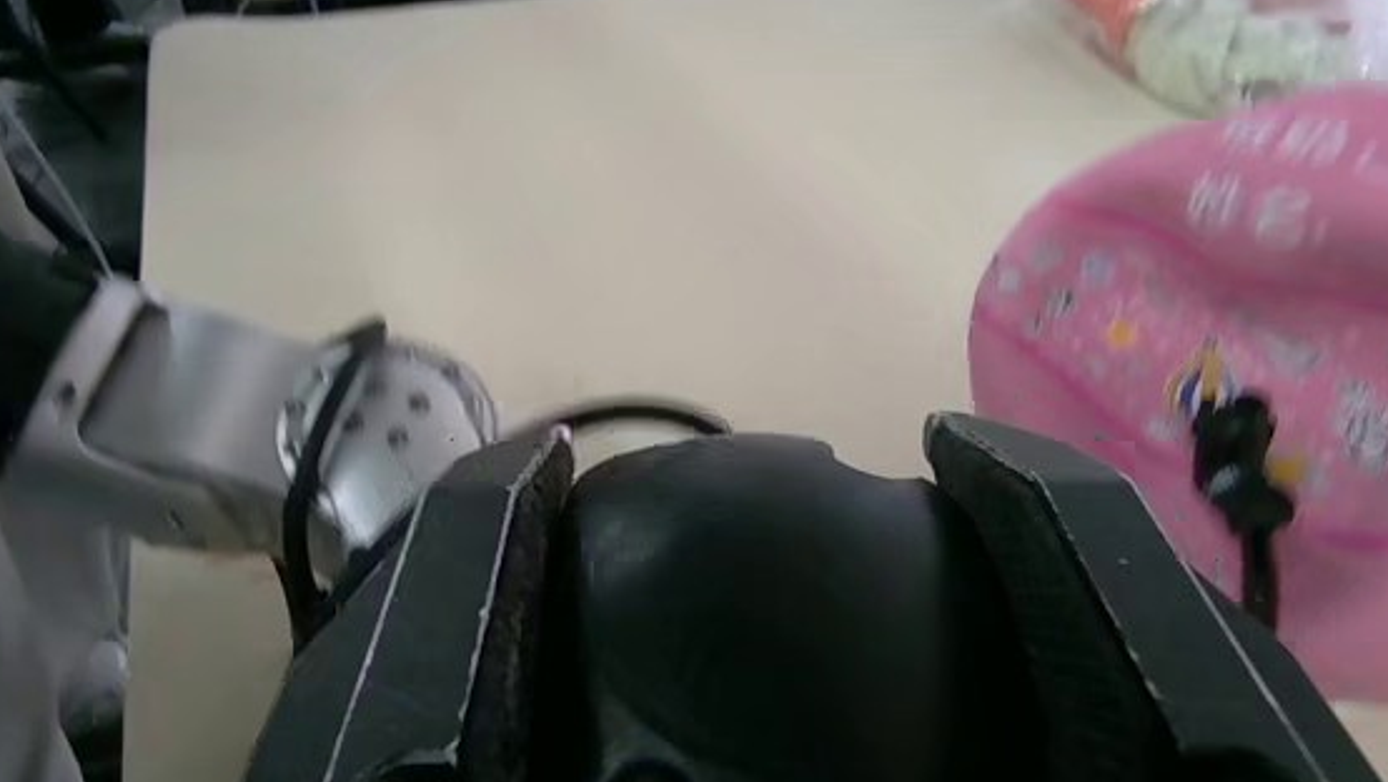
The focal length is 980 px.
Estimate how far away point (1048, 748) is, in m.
0.068
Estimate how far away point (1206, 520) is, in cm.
25.8
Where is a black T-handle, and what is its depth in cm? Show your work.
Pixel: (765, 738)
Opposite edges: (552, 713), (1033, 713)
Apparent span = 1033 − 552 = 481 px
Actual span ≈ 3.5 cm
Distance = focal length × actual span ÷ apparent span = 980 × 3.5 ÷ 481 = 7.1 cm
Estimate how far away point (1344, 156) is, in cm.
23.5
